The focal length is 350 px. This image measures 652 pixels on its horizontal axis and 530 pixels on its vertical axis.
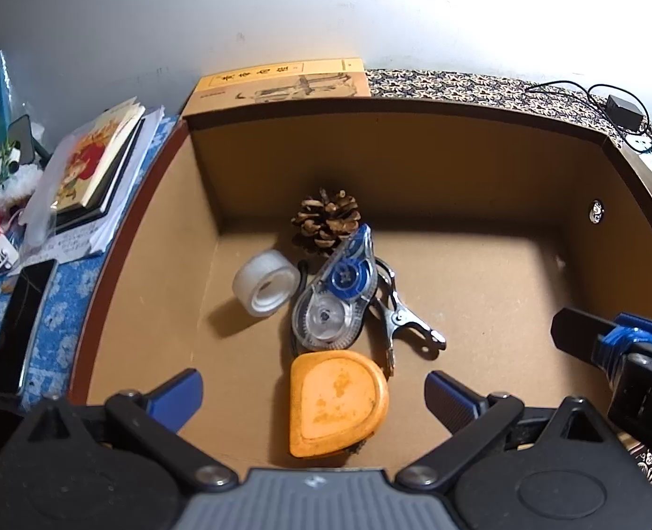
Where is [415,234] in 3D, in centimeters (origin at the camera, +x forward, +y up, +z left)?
(27.5, 2.5, -7.2)

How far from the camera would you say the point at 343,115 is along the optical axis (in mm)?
213

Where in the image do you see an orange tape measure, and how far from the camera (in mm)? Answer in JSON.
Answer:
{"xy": [337, 402], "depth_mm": 183}

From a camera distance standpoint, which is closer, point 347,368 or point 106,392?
point 106,392

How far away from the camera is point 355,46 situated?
0.448 m

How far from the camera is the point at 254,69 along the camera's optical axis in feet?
1.528

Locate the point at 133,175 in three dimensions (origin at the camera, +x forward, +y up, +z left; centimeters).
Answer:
(38.0, 11.5, 23.7)

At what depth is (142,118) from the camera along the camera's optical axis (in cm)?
45.7

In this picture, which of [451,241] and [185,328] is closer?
[185,328]

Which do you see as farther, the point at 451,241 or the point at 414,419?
the point at 451,241

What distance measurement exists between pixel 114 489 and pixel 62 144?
0.573 meters

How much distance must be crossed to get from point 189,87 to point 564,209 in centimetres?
54.1

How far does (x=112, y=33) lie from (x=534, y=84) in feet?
2.219

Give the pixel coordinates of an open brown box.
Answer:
(401,267)

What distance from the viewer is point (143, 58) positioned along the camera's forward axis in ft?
1.405

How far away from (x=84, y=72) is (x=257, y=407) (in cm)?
59.5

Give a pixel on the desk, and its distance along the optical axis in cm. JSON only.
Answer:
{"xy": [53, 304], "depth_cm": 28.3}

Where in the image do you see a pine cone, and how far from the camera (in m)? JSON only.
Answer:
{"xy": [327, 220], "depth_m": 0.247}

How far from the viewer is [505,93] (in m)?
0.426

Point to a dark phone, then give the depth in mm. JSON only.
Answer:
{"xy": [20, 332], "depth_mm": 259}

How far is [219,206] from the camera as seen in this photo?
28.0cm

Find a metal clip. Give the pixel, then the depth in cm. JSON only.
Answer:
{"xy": [406, 321], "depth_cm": 21.8}

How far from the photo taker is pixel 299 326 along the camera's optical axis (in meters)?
0.223
